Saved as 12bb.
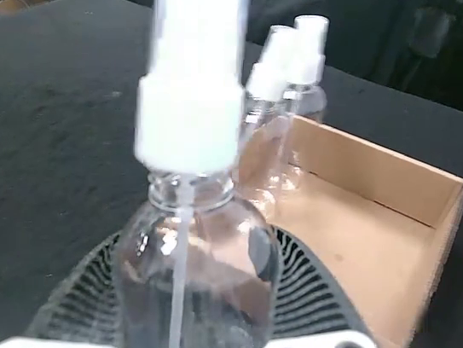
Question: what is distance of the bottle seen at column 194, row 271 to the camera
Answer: The camera is 9.5 cm from the bottle seen at column 194, row 271.

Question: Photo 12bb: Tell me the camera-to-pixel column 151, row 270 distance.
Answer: 9.5 cm or so.

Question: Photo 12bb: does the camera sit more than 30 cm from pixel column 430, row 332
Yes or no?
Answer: No

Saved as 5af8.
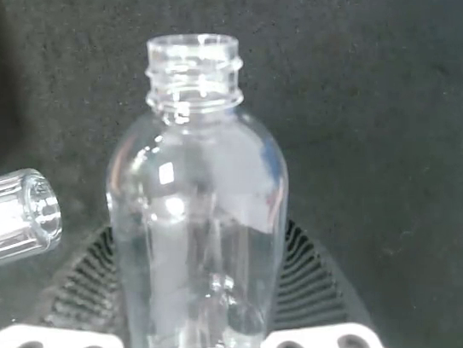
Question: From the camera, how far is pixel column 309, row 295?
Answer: 11.8 cm.

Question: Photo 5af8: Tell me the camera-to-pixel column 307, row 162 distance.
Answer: It's about 21.1 cm away.

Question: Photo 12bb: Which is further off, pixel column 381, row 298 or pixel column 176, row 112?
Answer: The farther one is pixel column 381, row 298.

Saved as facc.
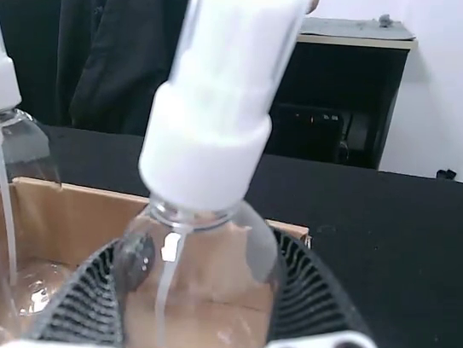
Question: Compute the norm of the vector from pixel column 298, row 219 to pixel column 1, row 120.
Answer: Around 17.0 cm.

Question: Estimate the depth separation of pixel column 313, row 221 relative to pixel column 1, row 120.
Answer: Something like 9.9 cm.

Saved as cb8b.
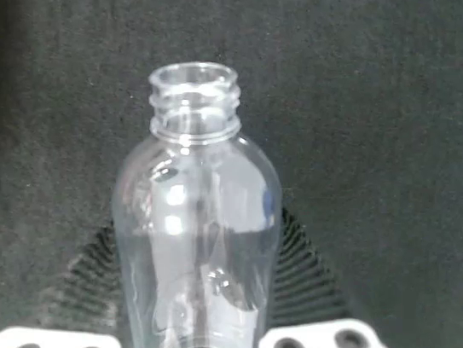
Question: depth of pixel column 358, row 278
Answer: That's 19.7 cm.

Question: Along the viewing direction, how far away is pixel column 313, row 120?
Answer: Somewhere near 18.5 cm.

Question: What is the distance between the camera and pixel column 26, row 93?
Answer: Around 16.7 cm.

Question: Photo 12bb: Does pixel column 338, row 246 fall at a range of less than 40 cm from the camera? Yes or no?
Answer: Yes

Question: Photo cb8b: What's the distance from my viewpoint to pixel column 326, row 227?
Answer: The depth is 19.2 cm.

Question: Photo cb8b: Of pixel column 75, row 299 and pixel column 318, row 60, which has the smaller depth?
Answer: Pixel column 75, row 299 is nearer.

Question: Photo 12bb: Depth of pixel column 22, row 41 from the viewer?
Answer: Maybe 48.1 cm.

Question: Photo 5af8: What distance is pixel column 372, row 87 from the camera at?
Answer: 21.5 cm or so.

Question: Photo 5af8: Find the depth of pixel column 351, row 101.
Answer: That's 21.4 cm.

